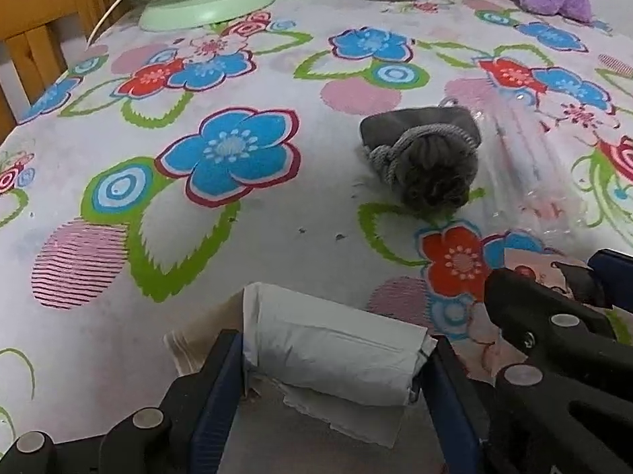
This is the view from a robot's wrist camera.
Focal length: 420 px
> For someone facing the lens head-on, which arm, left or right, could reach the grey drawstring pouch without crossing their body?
left
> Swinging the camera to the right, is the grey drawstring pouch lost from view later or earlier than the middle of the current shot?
later
